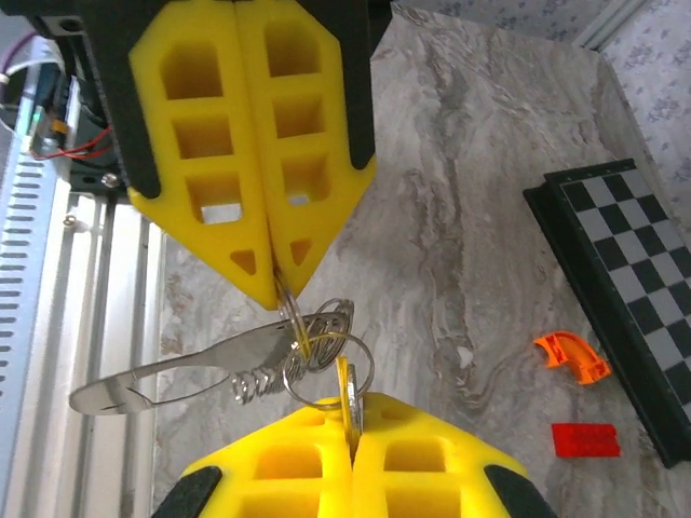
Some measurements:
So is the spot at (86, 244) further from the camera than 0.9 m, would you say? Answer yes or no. no
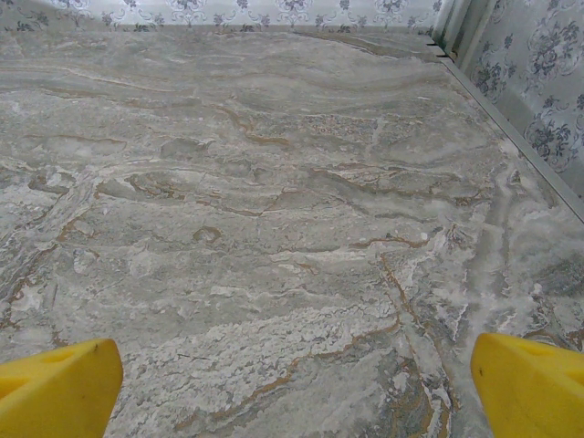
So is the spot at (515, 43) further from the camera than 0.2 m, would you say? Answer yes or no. yes
